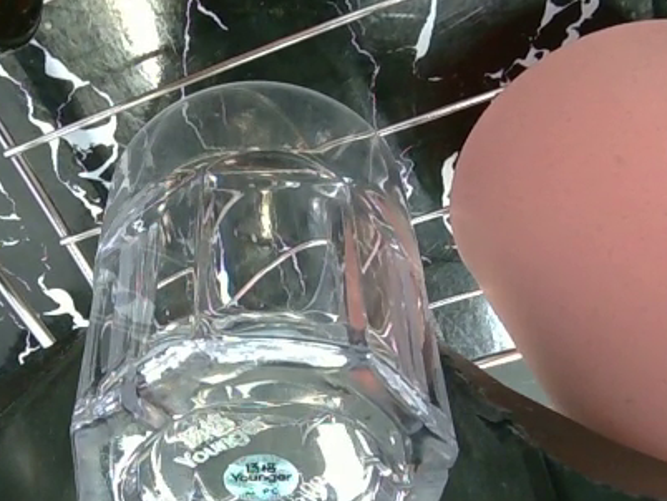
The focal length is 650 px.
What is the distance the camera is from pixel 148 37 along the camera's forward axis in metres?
0.179

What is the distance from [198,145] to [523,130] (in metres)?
0.072

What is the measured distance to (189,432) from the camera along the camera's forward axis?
9.7 cm

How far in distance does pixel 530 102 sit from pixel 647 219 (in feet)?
0.160

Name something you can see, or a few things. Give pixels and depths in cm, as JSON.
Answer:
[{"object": "pink tumbler", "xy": [632, 246], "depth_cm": 11.3}]

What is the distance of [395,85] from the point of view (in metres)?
0.192

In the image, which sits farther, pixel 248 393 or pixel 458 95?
pixel 458 95

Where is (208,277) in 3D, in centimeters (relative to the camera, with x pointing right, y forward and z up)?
(-2.0, 10.1, -0.4)

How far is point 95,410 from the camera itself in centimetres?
9.1

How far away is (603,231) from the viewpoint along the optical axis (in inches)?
4.68

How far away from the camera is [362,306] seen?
0.105 metres

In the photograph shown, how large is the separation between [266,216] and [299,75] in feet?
0.292

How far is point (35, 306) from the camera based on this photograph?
22.3 centimetres

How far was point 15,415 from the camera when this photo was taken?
0.086 meters

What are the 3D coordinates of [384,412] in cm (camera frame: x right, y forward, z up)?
(0.8, 9.9, -2.5)

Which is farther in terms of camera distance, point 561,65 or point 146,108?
point 146,108

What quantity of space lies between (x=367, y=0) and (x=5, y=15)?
9.5cm

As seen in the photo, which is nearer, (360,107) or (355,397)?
(355,397)
